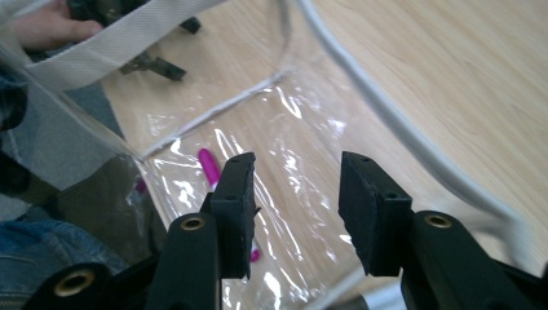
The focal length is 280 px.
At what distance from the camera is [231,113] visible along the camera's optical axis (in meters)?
0.347

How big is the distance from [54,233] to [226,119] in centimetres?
26.4

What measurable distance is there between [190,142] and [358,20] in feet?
0.928

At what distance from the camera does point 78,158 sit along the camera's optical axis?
101.2cm

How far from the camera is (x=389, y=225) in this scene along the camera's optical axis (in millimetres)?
72

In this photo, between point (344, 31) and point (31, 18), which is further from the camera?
point (344, 31)

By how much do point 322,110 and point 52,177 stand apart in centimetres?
107.0

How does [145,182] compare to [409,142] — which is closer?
[409,142]

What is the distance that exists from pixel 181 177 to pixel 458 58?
1.226 ft

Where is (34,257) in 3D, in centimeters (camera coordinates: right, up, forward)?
(-25.4, -10.9, 29.7)

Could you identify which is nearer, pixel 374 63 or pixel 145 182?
pixel 145 182

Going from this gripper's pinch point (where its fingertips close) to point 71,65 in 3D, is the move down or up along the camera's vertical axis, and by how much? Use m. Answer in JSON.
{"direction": "up", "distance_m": 0.064}

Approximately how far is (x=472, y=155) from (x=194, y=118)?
32.6 cm

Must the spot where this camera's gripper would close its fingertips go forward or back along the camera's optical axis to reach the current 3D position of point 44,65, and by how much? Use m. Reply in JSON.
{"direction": "forward", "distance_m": 0.056}

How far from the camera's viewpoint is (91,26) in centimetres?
28.3

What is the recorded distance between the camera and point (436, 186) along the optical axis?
0.302 metres

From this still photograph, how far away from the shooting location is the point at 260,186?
31.2cm

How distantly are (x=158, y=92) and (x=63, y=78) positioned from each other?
7.50 inches

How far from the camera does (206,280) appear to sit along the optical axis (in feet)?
0.166

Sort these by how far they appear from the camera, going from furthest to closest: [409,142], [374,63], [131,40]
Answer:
1. [374,63]
2. [131,40]
3. [409,142]

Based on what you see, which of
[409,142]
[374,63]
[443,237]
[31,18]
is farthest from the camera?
[374,63]

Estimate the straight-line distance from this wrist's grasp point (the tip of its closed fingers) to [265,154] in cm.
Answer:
21.4

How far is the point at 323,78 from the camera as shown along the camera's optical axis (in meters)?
0.359

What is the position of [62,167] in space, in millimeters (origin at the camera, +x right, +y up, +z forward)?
(-757, -45, 1002)

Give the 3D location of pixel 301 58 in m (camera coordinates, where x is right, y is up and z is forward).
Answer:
(0.037, 0.127, 0.371)

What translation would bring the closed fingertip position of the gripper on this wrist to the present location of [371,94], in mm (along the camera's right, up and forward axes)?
(32, 32, 5)

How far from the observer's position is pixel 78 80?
0.605 ft
